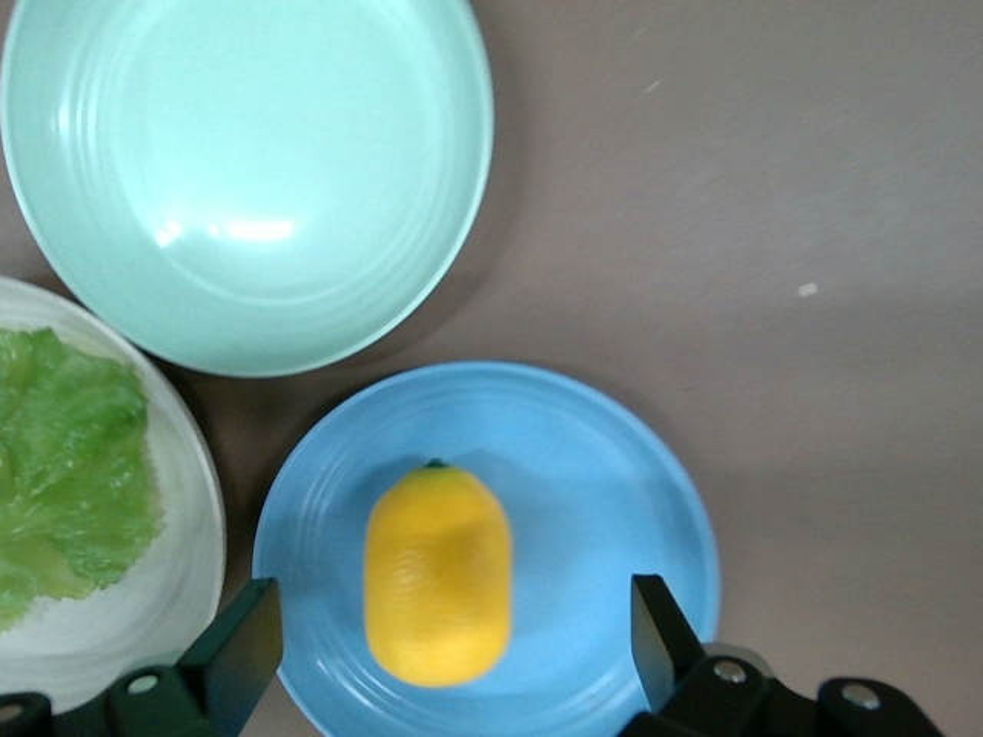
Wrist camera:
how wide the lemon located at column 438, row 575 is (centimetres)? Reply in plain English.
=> Edge to edge, the lemon located at column 438, row 575 spans 5.6 centimetres.
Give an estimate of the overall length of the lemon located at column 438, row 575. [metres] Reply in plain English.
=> Taking its longest dimension, the lemon located at column 438, row 575 measures about 0.082 metres.
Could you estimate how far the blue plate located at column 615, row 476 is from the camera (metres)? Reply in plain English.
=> Measured from the camera, the blue plate located at column 615, row 476 is 0.255 metres away.
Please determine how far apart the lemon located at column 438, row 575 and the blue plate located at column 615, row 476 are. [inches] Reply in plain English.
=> From the lemon located at column 438, row 575 to the blue plate located at column 615, row 476 it is 3.4 inches.
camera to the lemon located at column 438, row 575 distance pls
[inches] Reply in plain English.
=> In this image, the depth of the lemon located at column 438, row 575 is roughly 8.6 inches.
